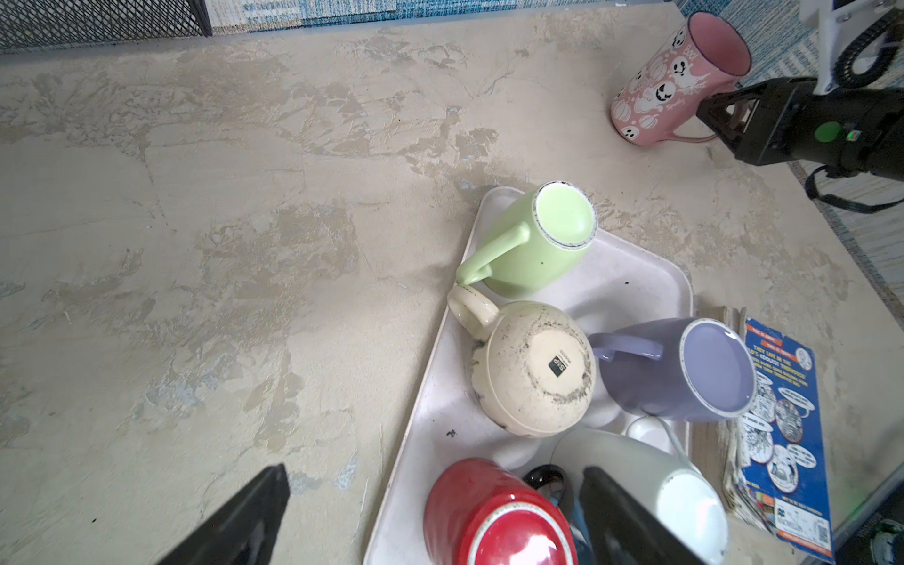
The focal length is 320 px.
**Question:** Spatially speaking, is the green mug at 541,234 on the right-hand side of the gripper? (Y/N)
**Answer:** Y

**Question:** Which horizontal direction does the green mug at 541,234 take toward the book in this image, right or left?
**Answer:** right

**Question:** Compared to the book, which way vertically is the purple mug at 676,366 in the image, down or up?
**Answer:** up

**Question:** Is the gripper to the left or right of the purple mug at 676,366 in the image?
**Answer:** left

